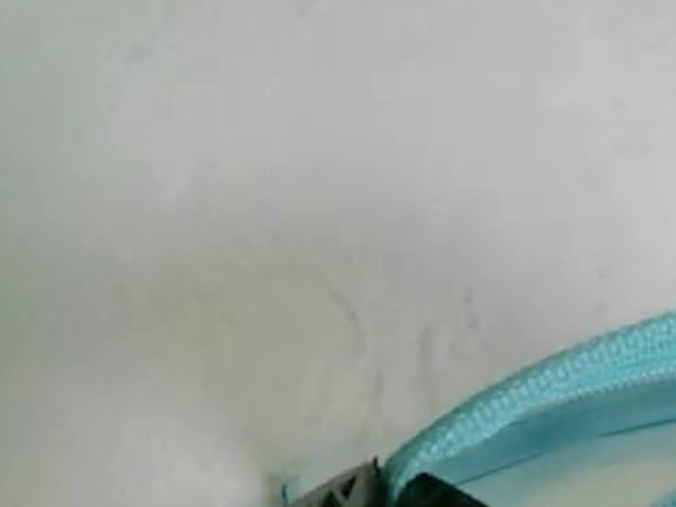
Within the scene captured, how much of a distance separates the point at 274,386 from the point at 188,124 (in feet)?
0.45

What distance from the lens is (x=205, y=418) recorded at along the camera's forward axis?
350 millimetres

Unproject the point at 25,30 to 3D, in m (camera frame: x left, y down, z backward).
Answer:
(0.153, -0.109, -0.449)

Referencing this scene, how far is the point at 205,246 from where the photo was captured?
0.39 meters

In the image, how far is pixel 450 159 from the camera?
391 millimetres

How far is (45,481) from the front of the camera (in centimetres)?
34.6

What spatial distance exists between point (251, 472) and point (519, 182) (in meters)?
0.17

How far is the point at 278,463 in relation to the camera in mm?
338

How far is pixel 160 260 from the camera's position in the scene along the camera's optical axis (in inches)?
15.11

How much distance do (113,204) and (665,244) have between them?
24.8cm

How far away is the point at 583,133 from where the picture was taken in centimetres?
38.9

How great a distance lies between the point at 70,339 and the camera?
0.37 meters

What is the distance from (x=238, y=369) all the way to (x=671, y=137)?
0.22 metres

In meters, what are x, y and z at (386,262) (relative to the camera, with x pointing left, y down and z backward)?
(-0.021, 0.004, -0.372)

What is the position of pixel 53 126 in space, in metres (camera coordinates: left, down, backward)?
(0.132, -0.059, -0.422)

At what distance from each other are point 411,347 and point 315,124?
121 mm

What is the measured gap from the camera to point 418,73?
413mm

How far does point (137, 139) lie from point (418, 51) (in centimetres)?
14.0
